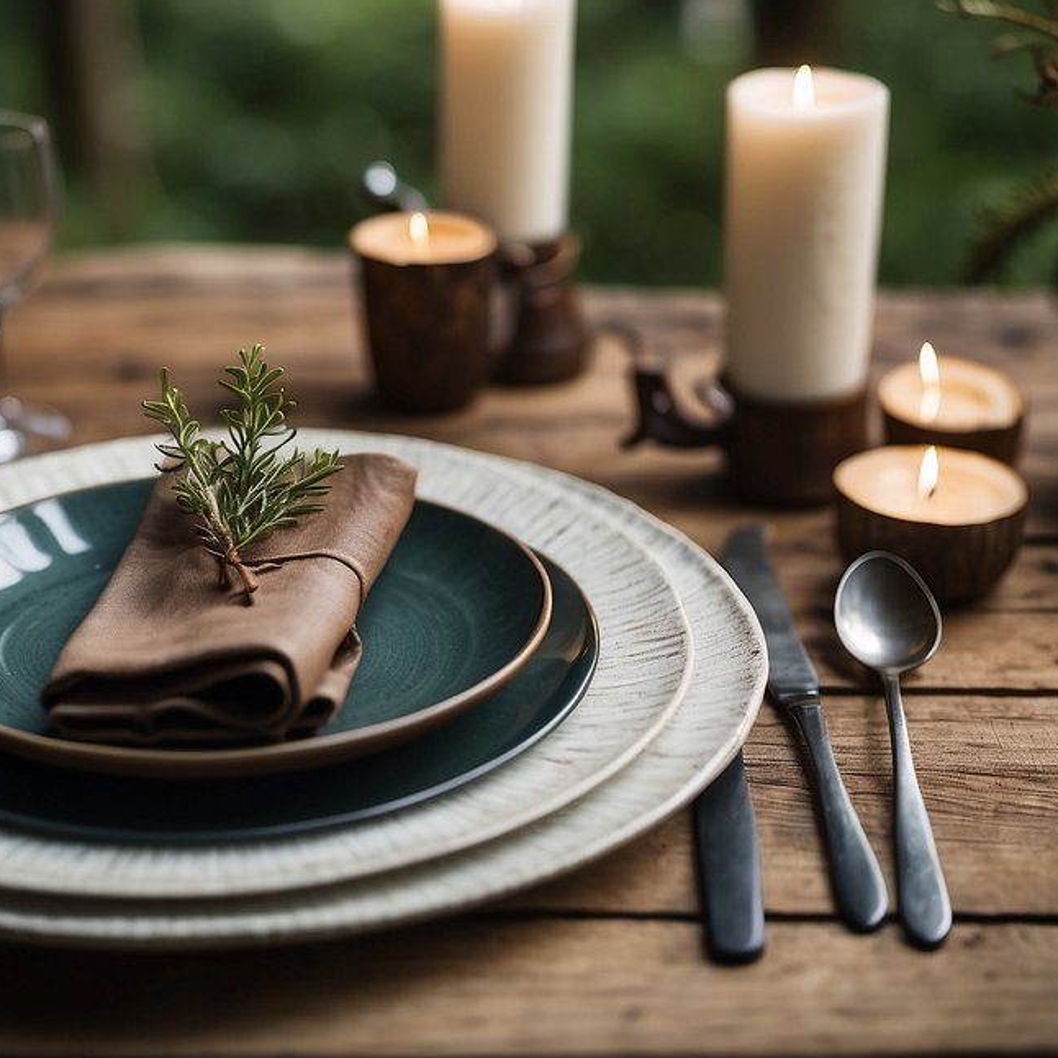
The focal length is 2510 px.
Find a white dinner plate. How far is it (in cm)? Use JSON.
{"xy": [343, 896], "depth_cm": 64.0}
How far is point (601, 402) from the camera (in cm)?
102.4
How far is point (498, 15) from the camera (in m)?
1.018
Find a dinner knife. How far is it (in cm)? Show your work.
Pixel: (811, 731)
Endpoints: (739, 528), (872, 929)
Span in pixels = √((872 - 739)² + (929 - 528)²) = 422 px
Real span ≈ 12.6 cm
Depth = focal length × real span / span in pixels = 2510 × 12.6 / 422 = 74.9 cm
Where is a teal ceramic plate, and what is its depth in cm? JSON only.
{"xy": [195, 798], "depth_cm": 67.4}
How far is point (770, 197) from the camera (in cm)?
89.5
